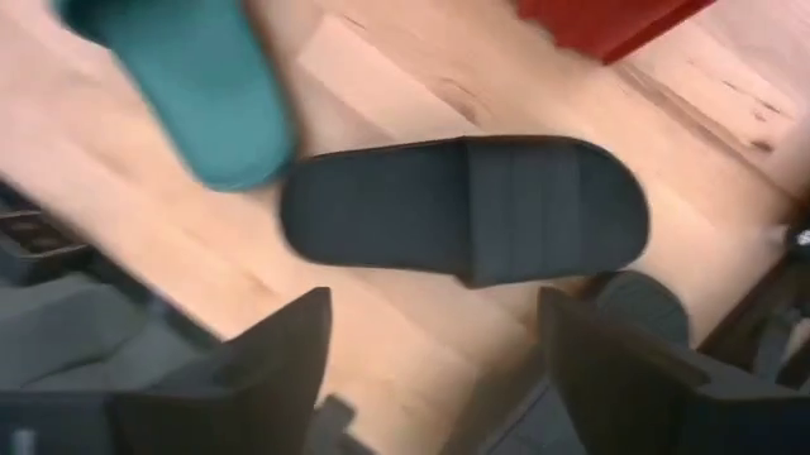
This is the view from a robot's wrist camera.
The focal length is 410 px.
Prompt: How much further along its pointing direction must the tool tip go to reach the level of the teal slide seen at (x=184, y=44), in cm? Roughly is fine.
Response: 19 cm.

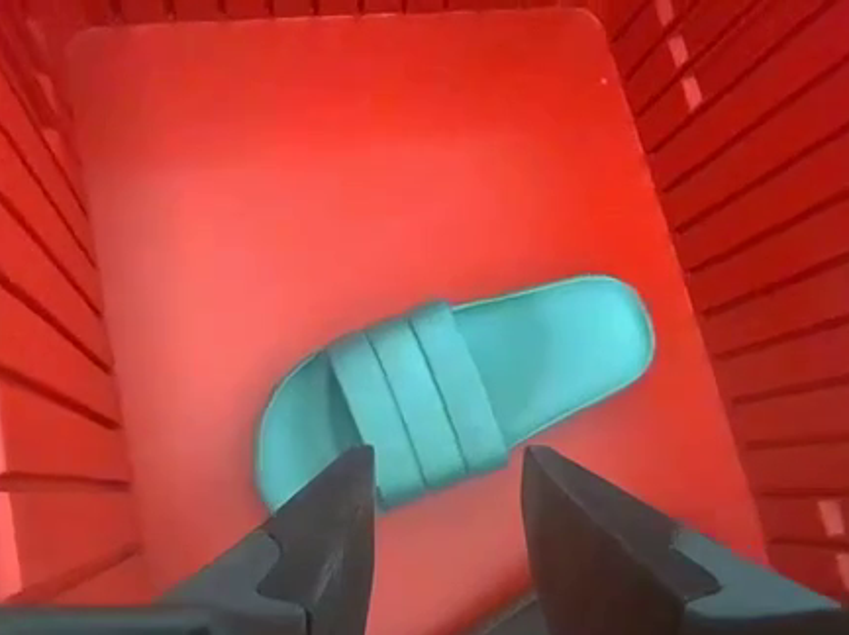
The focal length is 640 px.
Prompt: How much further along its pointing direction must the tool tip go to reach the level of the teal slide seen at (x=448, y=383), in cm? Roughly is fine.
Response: 22 cm.

